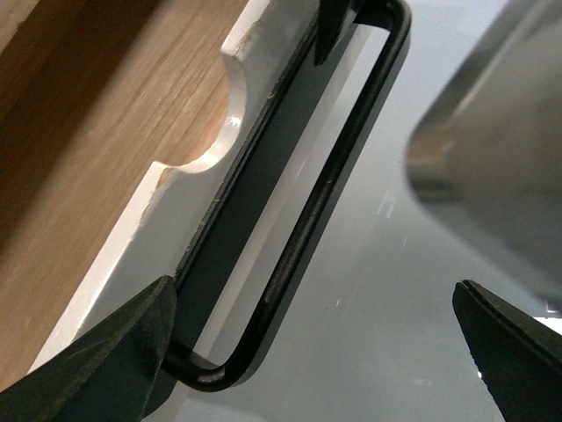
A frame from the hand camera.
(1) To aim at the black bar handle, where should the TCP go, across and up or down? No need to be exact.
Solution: Right 1 inch; up 3 inches.
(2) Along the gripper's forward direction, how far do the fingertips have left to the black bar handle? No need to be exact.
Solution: 3 inches.
